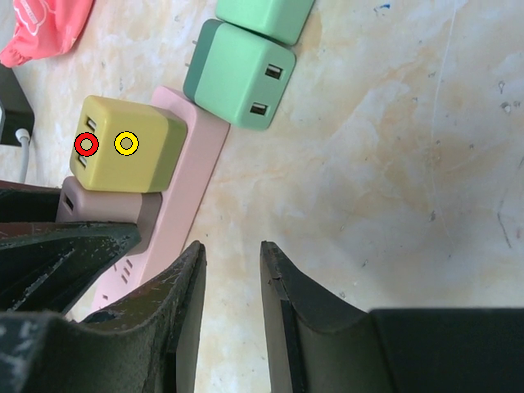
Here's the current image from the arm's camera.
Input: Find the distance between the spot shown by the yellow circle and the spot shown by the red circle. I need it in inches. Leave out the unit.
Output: 0.7
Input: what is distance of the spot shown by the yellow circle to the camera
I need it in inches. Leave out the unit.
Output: 6.2
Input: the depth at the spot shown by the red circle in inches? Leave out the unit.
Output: 6.1
